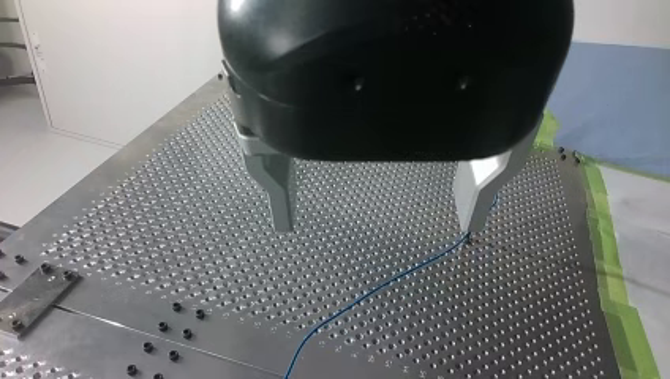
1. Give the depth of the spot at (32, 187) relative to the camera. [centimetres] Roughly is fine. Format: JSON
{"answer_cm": 175}
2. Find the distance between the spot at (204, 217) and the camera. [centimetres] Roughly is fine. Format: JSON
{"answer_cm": 71}
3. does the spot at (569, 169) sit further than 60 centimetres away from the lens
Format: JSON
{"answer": true}
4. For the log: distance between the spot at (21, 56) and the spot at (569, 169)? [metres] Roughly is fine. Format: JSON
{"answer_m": 2.27}
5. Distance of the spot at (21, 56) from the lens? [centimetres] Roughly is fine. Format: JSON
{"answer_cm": 211}
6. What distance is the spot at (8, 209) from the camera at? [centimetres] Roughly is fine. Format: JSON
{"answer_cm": 165}
